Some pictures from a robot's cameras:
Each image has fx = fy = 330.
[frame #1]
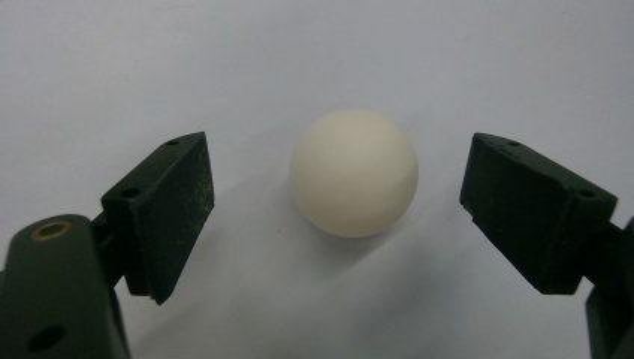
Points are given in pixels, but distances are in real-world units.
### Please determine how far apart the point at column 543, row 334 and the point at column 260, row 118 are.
0.124 m

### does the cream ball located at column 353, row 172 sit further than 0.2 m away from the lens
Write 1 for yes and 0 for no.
0

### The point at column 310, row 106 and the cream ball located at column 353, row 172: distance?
0.052 m

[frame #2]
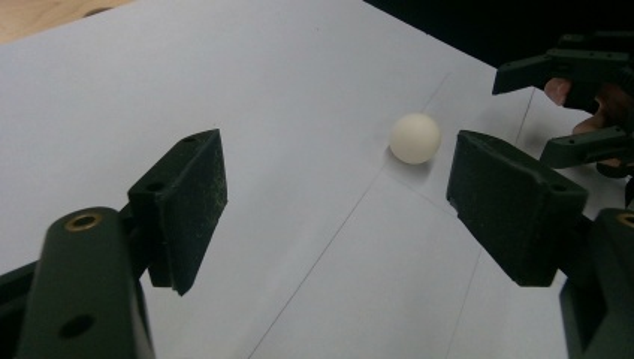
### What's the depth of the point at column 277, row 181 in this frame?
0.233 m

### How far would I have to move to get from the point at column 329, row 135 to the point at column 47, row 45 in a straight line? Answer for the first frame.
0.132 m

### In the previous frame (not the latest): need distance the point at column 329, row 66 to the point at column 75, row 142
0.102 m

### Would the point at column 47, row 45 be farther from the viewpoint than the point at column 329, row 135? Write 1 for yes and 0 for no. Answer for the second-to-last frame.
1

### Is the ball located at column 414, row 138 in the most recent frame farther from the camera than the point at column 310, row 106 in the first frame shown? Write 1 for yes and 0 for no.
1

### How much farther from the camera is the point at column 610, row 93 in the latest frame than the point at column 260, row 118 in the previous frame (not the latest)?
0.133 m

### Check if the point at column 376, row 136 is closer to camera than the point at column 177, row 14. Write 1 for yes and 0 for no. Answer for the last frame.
1

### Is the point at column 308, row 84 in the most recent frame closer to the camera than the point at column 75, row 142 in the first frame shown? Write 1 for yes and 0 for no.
0

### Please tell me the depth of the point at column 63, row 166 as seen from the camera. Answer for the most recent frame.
0.205 m

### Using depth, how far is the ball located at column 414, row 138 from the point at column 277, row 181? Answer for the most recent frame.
0.108 m

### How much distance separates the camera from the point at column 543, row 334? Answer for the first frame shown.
0.107 m

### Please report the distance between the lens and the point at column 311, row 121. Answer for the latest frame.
0.277 m

